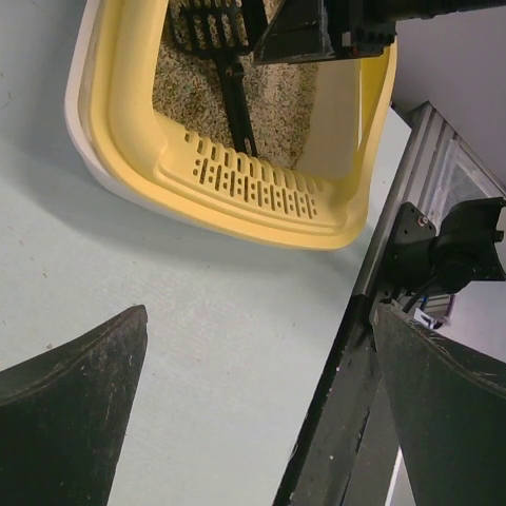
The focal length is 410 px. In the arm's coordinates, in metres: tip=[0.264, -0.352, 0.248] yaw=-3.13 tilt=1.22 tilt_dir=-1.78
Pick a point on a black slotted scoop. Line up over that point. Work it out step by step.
Black slotted scoop: at (219, 31)
Spot straight below the gripper: (119, 345)
Gap right in the image ~ 0.058 m
Gap up in the image ~ 0.305 m
Image right, in the arm's axes = (cos(yaw), sin(yaw)) = (cos(-3.13), sin(-3.13)) = (-1.000, -0.012)
Image up, in the arm's axes = (-sin(yaw), cos(yaw)) = (0.012, -1.000)
Move = gap right * image right + gap up * image up = 0.058 * (-1.000, -0.012) + 0.305 * (0.012, -1.000) = (-0.054, -0.306) m
Target = tip + move = (0.264, -0.352) + (-0.054, -0.306) = (0.210, -0.658) m
Distance to move = sqrt((-0.054)**2 + (-0.306)**2) = 0.311 m
Lined up before the move (within 0.02 m)? 0.311 >= 0.02, so no
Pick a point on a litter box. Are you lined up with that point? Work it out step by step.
Litter box: at (160, 166)
Spot straight below the gripper: (119, 345)
Gap right in the image ~ -0.002 m
Gap up in the image ~ 0.120 m
Image right, in the arm's axes = (cos(yaw), sin(yaw)) = (cos(-3.13), sin(-3.13)) = (-1.000, -0.012)
Image up, in the arm's axes = (-sin(yaw), cos(yaw)) = (0.012, -1.000)
Move = gap right * image right + gap up * image up = -0.002 * (-1.000, -0.012) + 0.120 * (0.012, -1.000) = (0.003, -0.120) m
Target = tip + move = (0.264, -0.352) + (0.003, -0.120) = (0.267, -0.472) m
Distance to move = sqrt(0.003**2 + (-0.120)**2) = 0.120 m
Lined up (within 0.02 m)? 0.120 >= 0.02, so no
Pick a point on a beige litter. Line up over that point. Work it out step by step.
Beige litter: at (279, 90)
Spot straight below the gripper: (119, 345)
Gap right in the image ~ 0.149 m
Gap up in the image ~ 0.293 m
Image right, in the arm's axes = (cos(yaw), sin(yaw)) = (cos(-3.13), sin(-3.13)) = (-1.000, -0.012)
Image up, in the arm's axes = (-sin(yaw), cos(yaw)) = (0.012, -1.000)
Move = gap right * image right + gap up * image up = 0.149 * (-1.000, -0.012) + 0.293 * (0.012, -1.000) = (-0.145, -0.295) m
Target = tip + move = (0.264, -0.352) + (-0.145, -0.295) = (0.119, -0.647) m
Distance to move = sqrt((-0.145)**2 + (-0.295)**2) = 0.329 m
Lined up before the move (within 0.02 m)? 0.329 >= 0.02, so no
